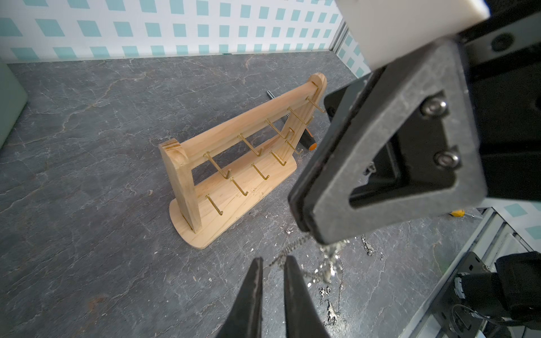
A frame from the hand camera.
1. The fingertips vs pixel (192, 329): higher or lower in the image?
In the image, the fingertips appear higher than pixel (192, 329).
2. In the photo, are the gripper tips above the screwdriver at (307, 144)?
No.
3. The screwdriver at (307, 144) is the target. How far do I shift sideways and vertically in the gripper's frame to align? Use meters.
You'd move 0.080m to the right and 0.073m down.
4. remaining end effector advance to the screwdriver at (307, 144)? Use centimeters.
Roughly 34.6cm ahead of the tips.
